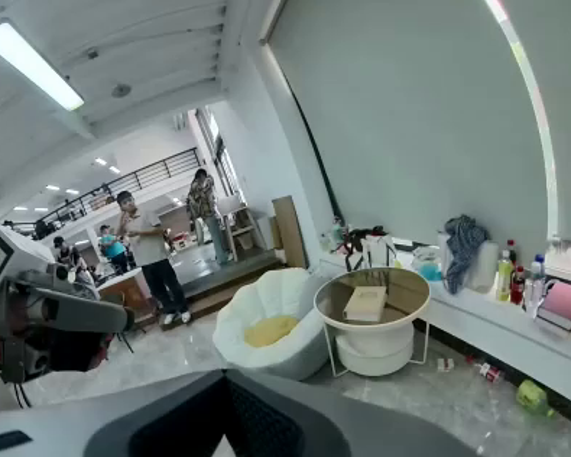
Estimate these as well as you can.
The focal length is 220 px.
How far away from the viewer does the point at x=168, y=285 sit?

2.10 m

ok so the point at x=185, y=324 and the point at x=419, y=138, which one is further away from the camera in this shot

the point at x=185, y=324

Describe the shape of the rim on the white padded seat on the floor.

scalloped, like petals

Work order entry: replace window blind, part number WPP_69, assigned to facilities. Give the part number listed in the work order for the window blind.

The part number listed for the window blind is WPP_69.

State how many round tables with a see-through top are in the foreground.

one

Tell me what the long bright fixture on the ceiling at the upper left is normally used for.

lighting the room

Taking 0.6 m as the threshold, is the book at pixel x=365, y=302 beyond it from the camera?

yes

